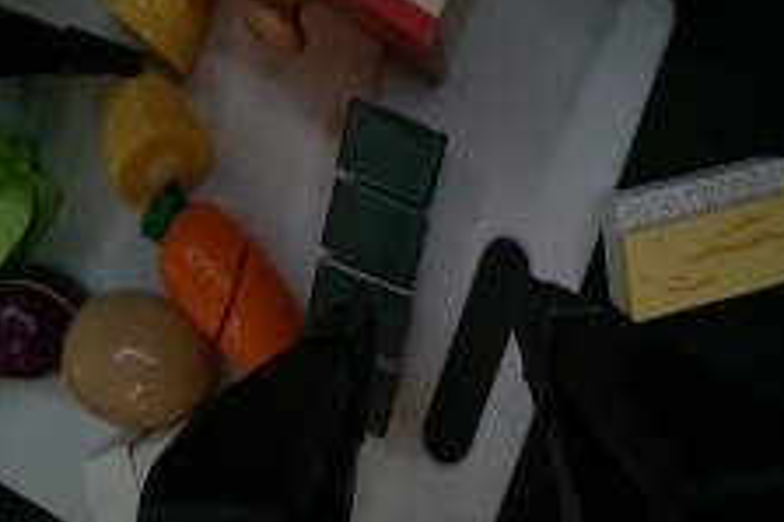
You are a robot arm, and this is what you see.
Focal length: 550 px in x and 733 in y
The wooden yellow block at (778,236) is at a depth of 207 mm.
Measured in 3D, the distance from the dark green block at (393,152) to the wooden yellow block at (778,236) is 148 mm.
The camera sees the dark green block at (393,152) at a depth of 204 mm.
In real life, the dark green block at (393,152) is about 35 mm long.
